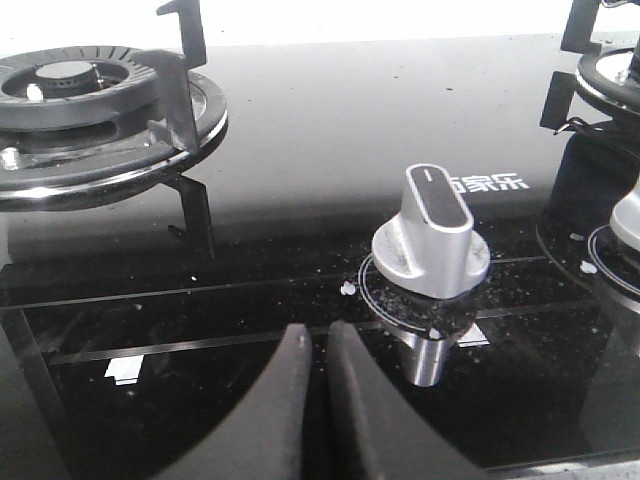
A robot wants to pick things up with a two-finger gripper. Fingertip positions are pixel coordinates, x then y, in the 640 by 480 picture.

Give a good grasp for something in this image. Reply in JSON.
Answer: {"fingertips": [[375, 214], [466, 330]]}

